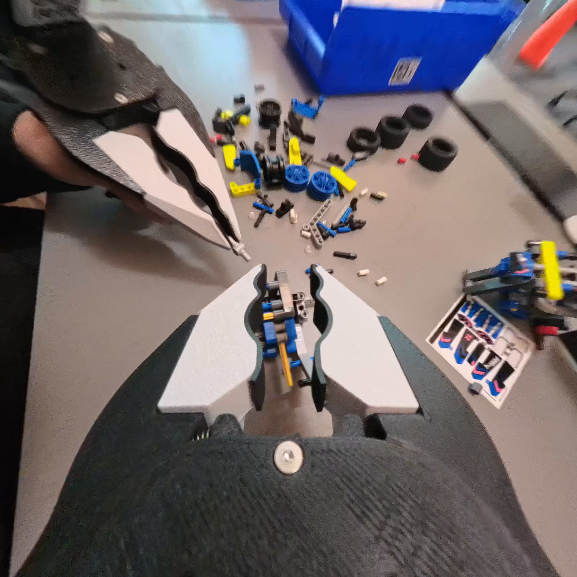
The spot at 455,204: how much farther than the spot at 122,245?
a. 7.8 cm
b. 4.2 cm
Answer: a. 7.8 cm
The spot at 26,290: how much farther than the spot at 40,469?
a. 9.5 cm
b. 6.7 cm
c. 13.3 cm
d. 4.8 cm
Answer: d. 4.8 cm
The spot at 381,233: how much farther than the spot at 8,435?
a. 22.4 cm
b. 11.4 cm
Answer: b. 11.4 cm
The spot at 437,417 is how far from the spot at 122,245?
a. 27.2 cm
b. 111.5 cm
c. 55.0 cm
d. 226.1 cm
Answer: a. 27.2 cm
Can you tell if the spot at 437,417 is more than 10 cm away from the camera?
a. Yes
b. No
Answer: b. No
